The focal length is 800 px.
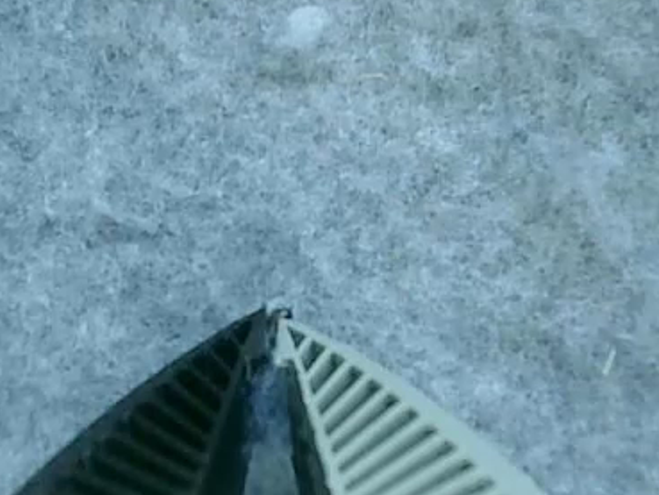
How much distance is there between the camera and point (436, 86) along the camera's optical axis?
0.433 ft

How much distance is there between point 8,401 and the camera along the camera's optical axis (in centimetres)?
14.0

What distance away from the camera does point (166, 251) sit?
0.14 meters

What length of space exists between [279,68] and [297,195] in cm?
2.2

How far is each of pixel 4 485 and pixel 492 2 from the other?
0.12 metres

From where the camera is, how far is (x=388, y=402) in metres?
0.11

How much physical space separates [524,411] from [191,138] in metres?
0.07

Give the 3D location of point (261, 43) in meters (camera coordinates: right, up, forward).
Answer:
(-0.011, 0.034, 0.135)

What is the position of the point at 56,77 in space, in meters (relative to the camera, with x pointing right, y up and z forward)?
(-0.048, 0.030, 0.140)

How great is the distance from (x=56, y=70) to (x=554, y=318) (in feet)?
0.31

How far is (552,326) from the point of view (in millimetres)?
130

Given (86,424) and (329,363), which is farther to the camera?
(86,424)

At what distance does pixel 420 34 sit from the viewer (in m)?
0.13

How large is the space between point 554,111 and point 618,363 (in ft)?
0.14

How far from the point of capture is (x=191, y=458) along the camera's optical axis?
99 mm

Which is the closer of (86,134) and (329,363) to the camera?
(329,363)

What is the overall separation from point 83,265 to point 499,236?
71 mm

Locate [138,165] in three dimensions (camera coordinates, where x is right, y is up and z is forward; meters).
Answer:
(-0.033, 0.014, 0.138)

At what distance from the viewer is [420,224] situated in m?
0.13

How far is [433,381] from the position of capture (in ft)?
0.43
